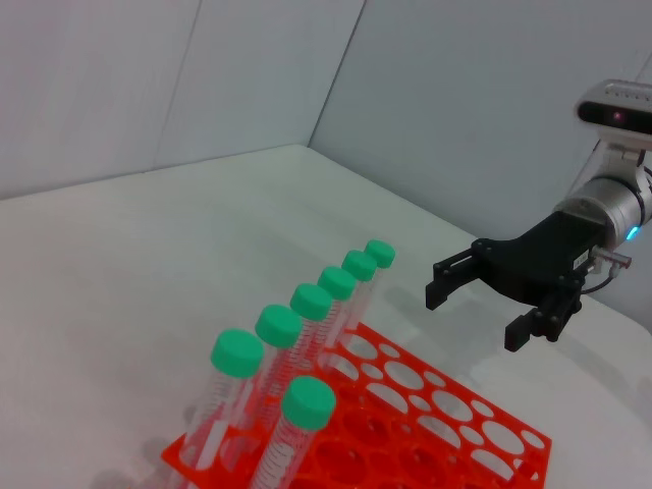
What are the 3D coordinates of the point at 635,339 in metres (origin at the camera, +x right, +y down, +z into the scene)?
(0.415, 0.122, 0.825)

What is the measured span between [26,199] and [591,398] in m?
0.562

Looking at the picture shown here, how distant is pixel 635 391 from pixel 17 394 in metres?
0.616

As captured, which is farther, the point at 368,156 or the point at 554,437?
the point at 368,156

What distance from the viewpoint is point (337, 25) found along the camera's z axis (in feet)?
2.994

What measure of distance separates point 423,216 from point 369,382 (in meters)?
0.569

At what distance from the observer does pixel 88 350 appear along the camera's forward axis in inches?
15.84

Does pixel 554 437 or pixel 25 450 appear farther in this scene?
pixel 554 437

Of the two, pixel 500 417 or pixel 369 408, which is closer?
pixel 369 408

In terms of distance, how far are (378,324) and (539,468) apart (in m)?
0.225

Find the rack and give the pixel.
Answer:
[525, 448]

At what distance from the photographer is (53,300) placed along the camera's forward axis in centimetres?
43.2

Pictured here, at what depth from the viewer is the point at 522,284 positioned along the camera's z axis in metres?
0.465

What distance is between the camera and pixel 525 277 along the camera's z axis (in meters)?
0.460

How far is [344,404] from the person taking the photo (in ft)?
1.202

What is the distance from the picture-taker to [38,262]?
1.516ft

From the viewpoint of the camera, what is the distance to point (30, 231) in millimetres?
492

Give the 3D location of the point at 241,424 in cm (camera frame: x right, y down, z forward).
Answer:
(-3.8, 8.8, 31.1)
